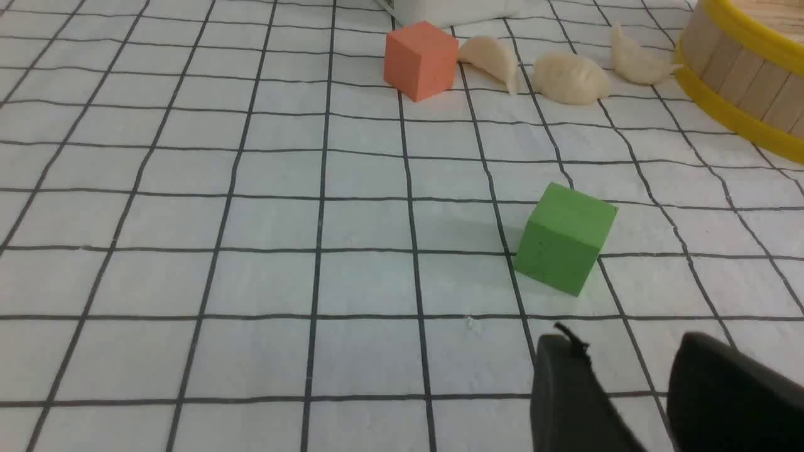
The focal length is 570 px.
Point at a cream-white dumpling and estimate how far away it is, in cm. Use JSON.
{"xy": [570, 79], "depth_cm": 40.0}
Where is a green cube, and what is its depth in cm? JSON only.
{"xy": [570, 220], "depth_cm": 26.3}
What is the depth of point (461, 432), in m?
0.225
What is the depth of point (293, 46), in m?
0.432
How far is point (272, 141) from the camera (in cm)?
34.7
